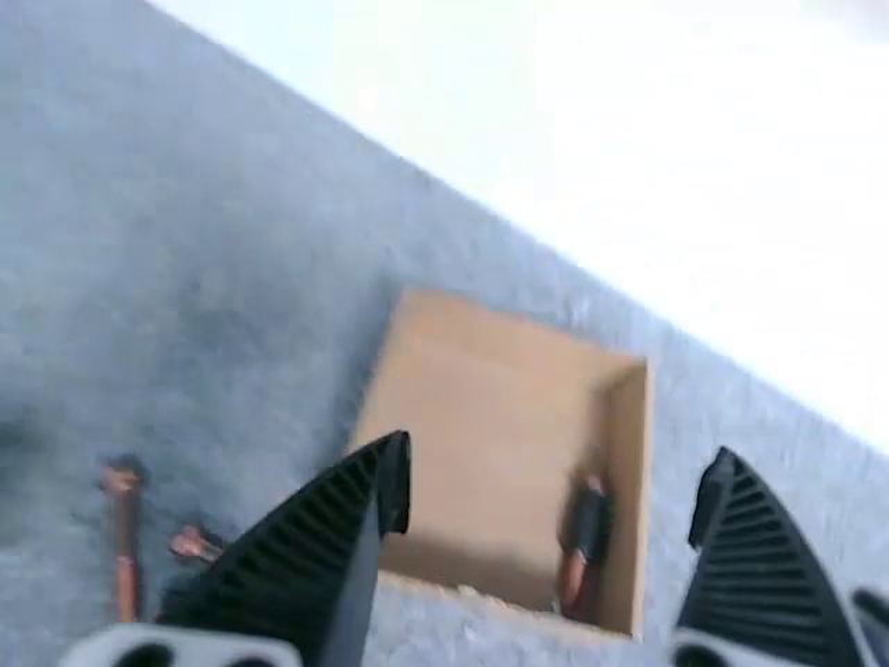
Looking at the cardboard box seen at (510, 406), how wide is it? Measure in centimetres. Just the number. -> 17
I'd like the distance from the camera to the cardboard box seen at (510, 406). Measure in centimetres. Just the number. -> 40
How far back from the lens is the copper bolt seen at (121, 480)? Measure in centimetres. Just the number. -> 33
